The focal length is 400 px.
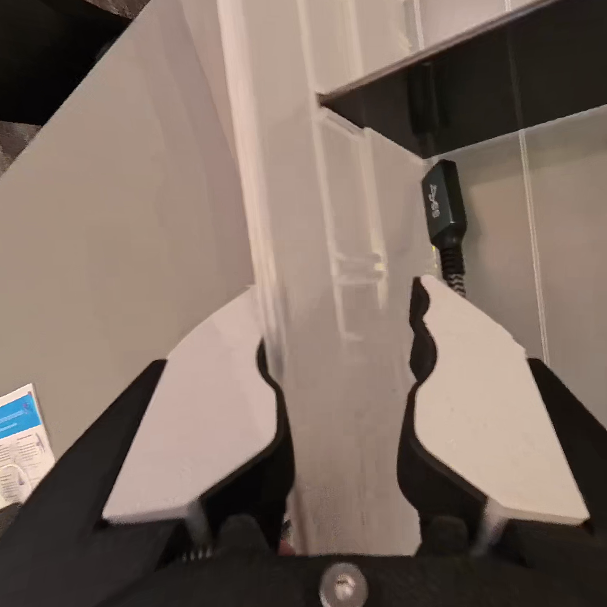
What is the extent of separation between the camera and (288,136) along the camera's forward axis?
0.340 feet

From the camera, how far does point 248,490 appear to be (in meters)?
0.068

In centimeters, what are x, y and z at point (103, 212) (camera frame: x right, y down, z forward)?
(-23.6, -10.9, 51.5)

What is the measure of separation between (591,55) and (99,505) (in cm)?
15.1

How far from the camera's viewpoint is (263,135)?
9.7cm

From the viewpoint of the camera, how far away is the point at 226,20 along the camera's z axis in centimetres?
9.6

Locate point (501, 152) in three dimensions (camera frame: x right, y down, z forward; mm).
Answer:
(80, -60, 150)

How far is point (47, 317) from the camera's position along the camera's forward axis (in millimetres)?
607

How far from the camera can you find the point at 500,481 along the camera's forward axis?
0.061 m

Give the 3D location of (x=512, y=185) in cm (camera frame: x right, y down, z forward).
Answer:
(8.4, -4.7, 14.9)

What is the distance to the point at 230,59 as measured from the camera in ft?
0.315

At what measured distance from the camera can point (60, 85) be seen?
2.463ft

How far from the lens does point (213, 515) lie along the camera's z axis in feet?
0.212
